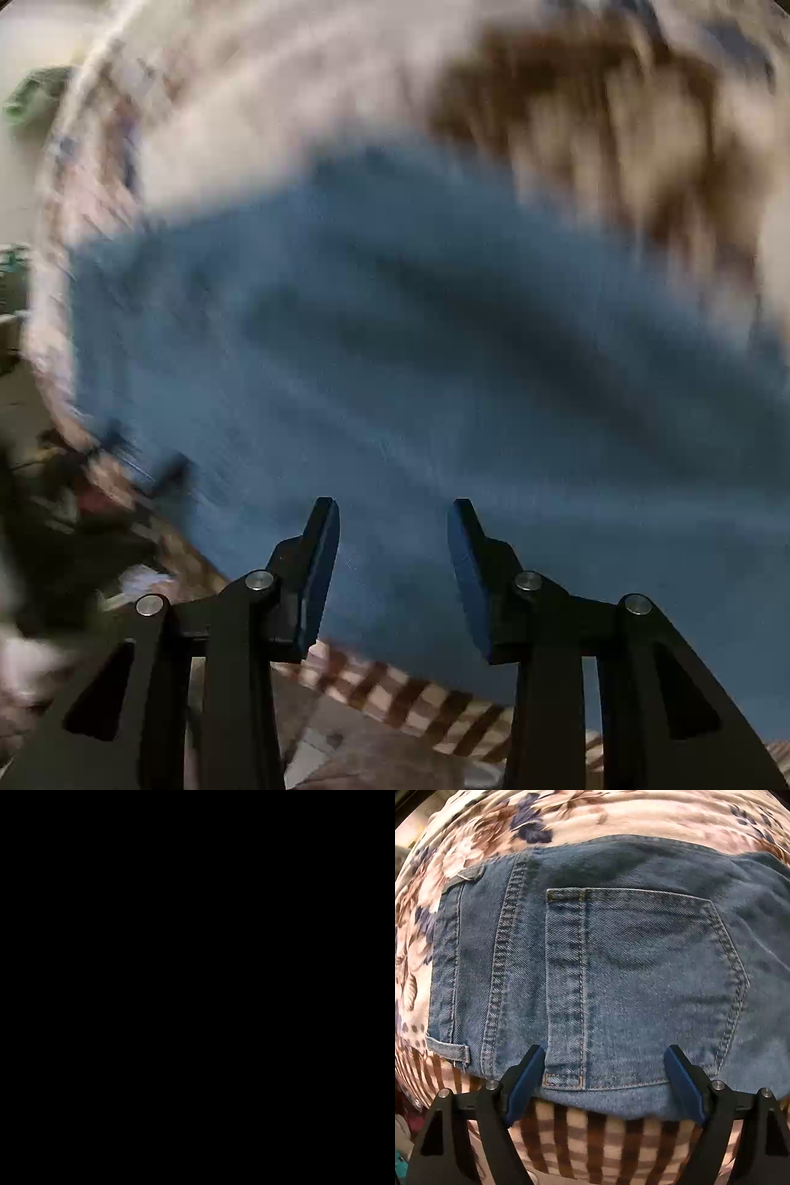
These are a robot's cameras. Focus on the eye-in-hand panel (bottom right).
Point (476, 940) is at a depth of 120 mm.
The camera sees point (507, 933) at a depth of 118 mm.
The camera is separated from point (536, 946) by 119 mm.
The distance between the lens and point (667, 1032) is 108 mm.
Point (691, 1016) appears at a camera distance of 107 mm.
